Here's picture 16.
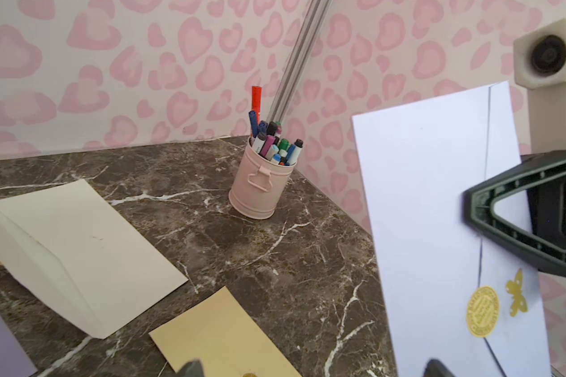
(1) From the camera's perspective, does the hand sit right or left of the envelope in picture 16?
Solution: right
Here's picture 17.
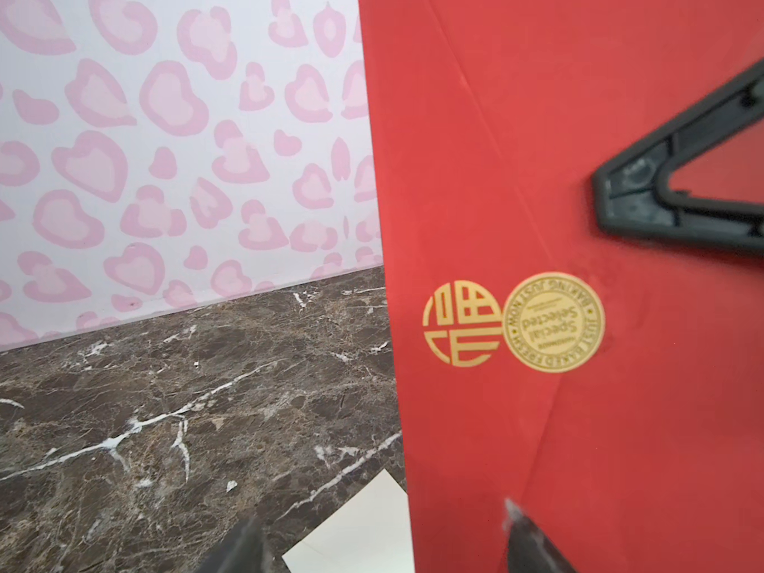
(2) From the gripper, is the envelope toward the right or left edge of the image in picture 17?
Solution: right
